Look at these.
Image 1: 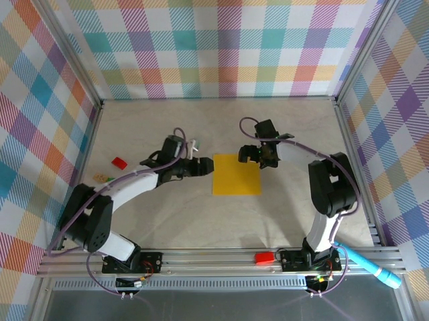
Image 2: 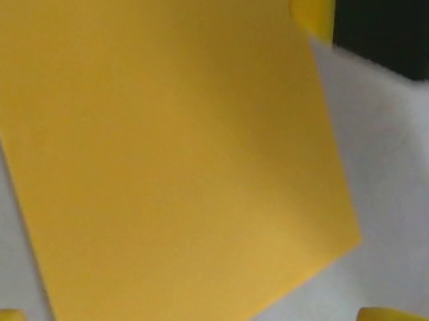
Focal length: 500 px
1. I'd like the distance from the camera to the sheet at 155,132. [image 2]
It's 22.1 cm away.
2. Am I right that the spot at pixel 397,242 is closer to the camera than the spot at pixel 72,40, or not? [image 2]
No.
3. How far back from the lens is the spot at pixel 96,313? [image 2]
Looks like 19.5 cm.
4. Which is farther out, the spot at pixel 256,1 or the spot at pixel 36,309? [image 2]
Looks like the spot at pixel 256,1.
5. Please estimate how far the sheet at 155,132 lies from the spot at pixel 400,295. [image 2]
21.2 cm
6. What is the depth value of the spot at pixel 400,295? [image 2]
That's 33.7 cm.
